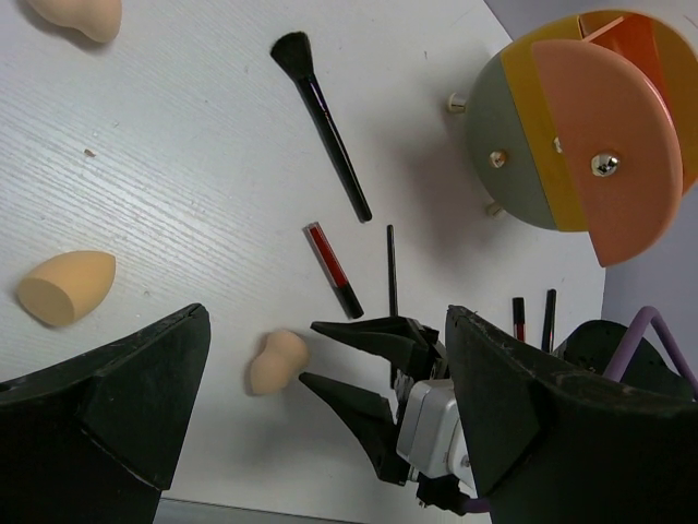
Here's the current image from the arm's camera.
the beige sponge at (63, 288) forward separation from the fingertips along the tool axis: 6.4 cm.
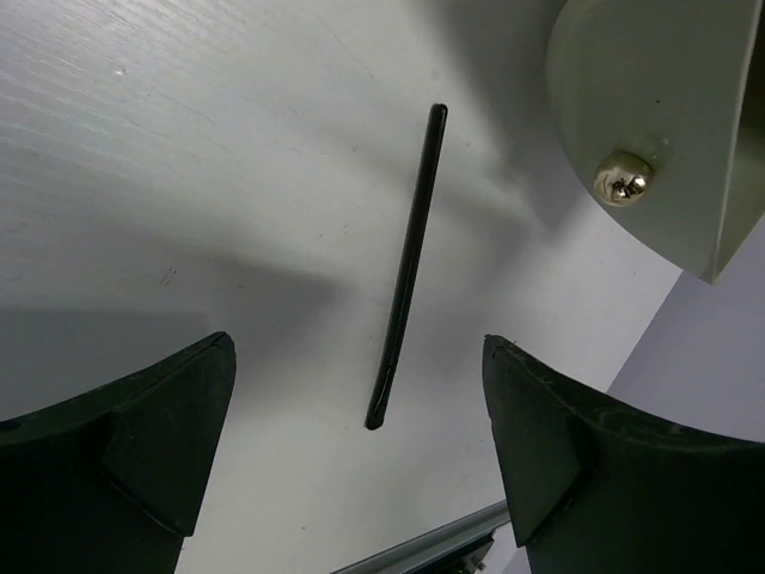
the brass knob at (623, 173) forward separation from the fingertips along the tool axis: 7.9 cm.
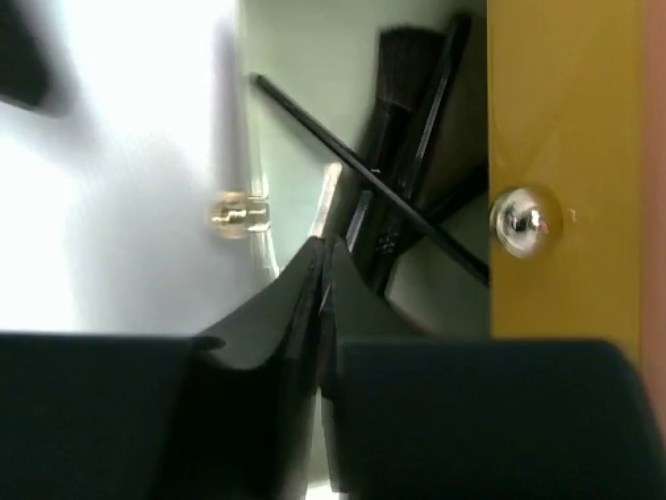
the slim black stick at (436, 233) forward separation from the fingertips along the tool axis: 5.4 cm.
